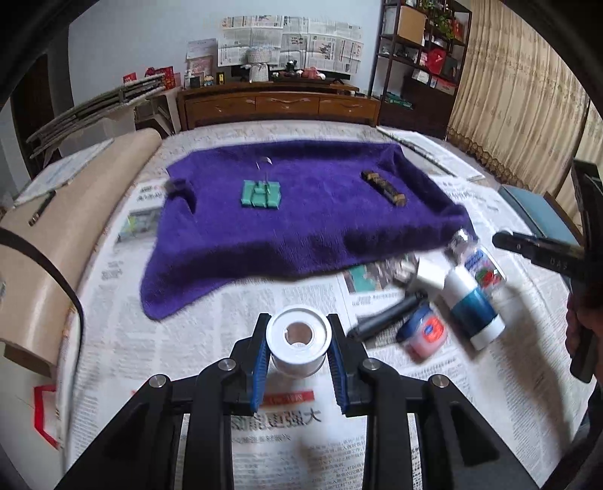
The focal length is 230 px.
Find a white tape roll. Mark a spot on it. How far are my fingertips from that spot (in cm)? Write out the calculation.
Where the fingertips would meet: at (297, 322), depth ≈ 13.1 cm
White tape roll: at (298, 334), depth ≈ 10.1 cm
Forward = object depth - fingertip depth = 10.1 - 13.1 = -3.0 cm
Right of the fingertips ≈ 0.0 cm
Down from the fingertips ≈ -0.3 cm
Total distance = √(forward² + right² + down²) = √((-3.0)² + 0.0² + (-0.3)²) = 3.0 cm
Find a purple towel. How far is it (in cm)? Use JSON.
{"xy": [218, 244], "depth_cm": 16.8}
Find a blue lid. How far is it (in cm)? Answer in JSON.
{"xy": [407, 330], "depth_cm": 15.6}
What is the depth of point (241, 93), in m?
1.520
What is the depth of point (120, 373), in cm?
12.5
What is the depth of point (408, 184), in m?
0.314
